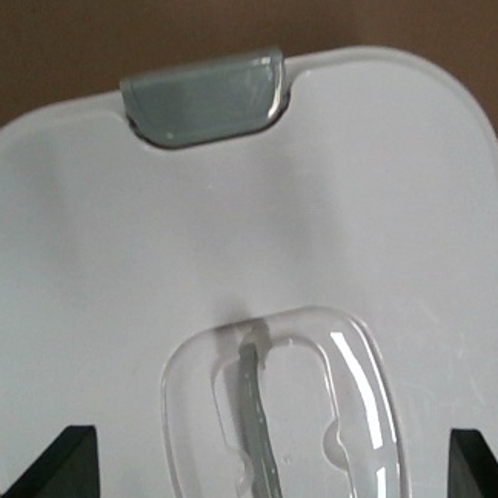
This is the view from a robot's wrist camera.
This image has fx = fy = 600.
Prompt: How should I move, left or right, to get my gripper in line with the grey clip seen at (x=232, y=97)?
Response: left

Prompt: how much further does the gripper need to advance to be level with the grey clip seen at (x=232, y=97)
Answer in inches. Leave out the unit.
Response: 2.9

